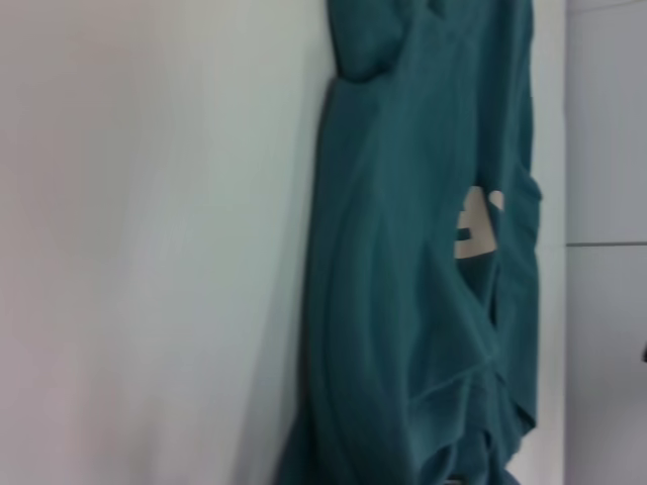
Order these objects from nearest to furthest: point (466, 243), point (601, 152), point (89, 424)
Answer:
point (89, 424)
point (466, 243)
point (601, 152)

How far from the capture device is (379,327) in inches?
9.20

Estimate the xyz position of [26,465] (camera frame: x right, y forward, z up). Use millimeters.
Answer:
(-59, 126, -44)

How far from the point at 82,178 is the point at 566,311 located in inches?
34.89

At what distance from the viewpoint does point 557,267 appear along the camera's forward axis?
0.83m

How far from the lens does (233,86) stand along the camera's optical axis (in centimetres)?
19.2

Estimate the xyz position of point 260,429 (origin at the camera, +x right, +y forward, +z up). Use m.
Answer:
(-0.018, 0.201, -0.060)

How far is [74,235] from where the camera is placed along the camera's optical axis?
5.43 inches

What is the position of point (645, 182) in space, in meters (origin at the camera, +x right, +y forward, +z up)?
(0.476, 0.902, 0.094)

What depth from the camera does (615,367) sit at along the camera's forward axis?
2.856ft

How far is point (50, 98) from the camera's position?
13.4cm

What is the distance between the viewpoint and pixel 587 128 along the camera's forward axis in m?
0.95

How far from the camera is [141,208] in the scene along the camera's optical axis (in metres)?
0.16

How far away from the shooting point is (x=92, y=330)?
0.465 feet

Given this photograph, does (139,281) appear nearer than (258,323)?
Yes

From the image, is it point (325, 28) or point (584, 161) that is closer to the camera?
point (325, 28)

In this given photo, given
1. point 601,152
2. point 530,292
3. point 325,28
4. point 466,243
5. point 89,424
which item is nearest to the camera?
point 89,424

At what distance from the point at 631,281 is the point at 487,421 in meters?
0.61

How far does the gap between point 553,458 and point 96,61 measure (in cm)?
75.2

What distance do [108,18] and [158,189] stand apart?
0.04 m

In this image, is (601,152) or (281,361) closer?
(281,361)

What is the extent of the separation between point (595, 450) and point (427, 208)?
2.317 ft

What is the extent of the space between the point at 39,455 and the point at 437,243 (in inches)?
9.10
